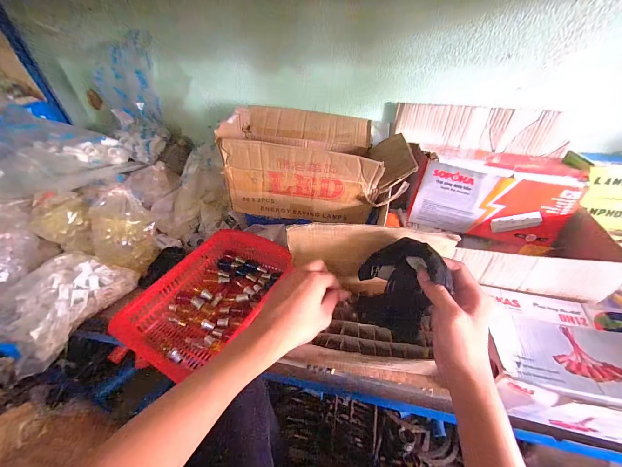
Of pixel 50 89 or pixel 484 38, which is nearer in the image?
pixel 484 38

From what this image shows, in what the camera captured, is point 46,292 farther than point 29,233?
No

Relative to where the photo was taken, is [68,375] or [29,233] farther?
[68,375]

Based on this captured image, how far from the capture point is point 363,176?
48.1 cm

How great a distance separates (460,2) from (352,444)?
3.416ft

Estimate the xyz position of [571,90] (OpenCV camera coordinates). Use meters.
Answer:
(0.474, -0.259, 0.505)

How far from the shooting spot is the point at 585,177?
44.3 centimetres

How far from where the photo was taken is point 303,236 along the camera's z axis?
0.427 meters

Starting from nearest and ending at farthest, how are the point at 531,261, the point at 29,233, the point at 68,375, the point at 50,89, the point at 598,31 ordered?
the point at 531,261, the point at 598,31, the point at 29,233, the point at 50,89, the point at 68,375

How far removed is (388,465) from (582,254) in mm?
715

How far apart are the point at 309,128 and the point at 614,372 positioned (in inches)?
22.93

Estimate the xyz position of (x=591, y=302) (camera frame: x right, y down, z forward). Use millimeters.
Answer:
(425, 105, 421)

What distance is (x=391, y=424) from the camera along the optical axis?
31.21 inches

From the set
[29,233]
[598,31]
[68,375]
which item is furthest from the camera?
[68,375]

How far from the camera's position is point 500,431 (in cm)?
29.9

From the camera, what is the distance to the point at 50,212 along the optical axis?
0.554m

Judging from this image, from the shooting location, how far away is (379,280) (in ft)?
1.435

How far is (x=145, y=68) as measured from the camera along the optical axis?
0.646 m

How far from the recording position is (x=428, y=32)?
1.641 feet

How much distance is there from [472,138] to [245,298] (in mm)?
568

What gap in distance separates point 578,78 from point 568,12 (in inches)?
4.47

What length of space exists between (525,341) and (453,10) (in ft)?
1.757

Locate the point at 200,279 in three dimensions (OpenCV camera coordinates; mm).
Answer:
(-226, 94, 568)
